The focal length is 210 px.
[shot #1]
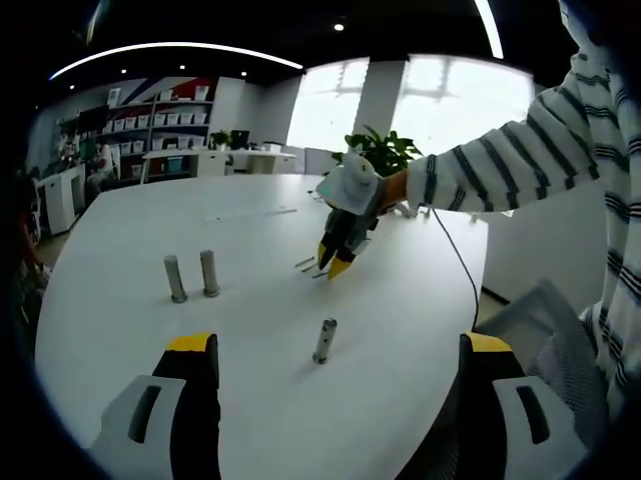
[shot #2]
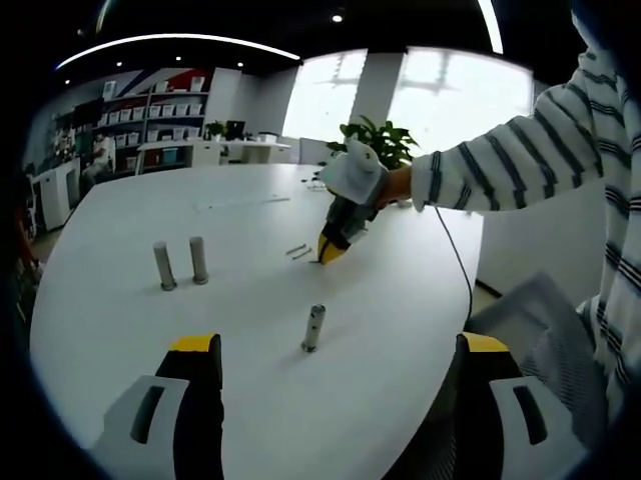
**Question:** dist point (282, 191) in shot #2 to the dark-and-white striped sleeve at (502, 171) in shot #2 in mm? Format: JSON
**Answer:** {"value_mm": 655}

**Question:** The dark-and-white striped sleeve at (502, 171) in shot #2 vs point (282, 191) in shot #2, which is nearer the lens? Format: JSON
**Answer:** {"value": "dark-and-white striped sleeve at (502, 171) in shot #2"}

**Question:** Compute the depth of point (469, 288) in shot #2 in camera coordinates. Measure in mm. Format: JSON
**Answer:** {"value_mm": 394}

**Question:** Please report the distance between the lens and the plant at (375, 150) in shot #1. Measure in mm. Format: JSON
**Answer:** {"value_mm": 876}

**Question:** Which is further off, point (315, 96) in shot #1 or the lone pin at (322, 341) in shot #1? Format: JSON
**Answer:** {"value": "point (315, 96) in shot #1"}

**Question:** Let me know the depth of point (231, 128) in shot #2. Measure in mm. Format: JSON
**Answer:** {"value_mm": 2913}

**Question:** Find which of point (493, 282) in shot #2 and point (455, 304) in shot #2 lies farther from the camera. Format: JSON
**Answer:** {"value": "point (493, 282) in shot #2"}

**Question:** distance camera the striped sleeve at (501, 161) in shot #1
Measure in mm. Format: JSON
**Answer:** {"value_mm": 203}

